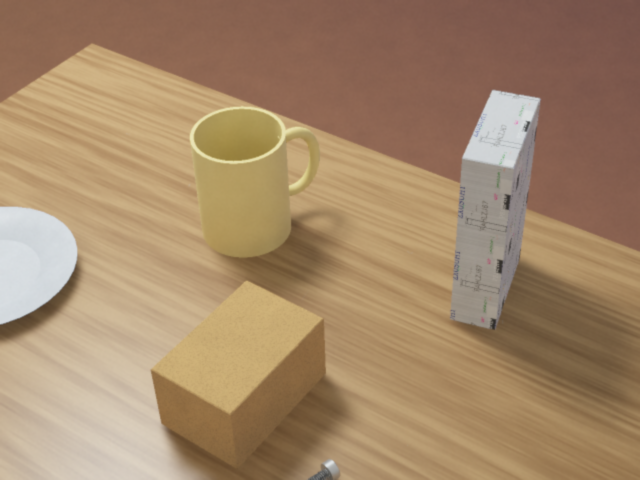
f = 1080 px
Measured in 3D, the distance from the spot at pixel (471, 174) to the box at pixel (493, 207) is 3.3 centimeters.
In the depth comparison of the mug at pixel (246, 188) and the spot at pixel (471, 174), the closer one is the spot at pixel (471, 174).
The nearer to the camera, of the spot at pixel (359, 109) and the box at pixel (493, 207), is the box at pixel (493, 207).
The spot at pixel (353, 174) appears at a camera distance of 105.2 centimeters.
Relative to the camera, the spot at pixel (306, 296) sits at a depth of 92.7 centimeters.
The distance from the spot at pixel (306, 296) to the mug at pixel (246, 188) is 10.6 centimeters.
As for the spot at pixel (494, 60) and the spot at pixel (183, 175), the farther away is the spot at pixel (494, 60).
